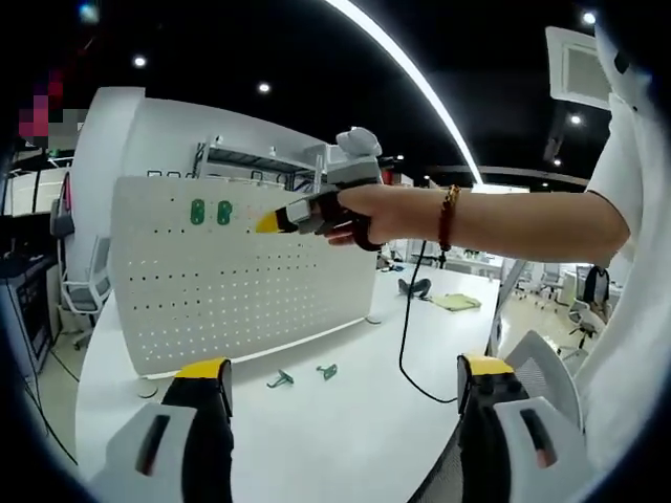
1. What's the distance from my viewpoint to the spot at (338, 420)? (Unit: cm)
approximately 29.2 cm
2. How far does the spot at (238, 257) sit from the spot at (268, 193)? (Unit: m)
approximately 0.141 m
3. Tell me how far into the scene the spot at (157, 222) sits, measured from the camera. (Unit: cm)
approximately 26.9 cm
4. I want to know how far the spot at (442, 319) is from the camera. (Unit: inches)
approximately 30.2 in
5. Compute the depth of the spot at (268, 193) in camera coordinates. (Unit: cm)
approximately 42.0 cm
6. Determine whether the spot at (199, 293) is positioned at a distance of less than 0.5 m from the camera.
yep
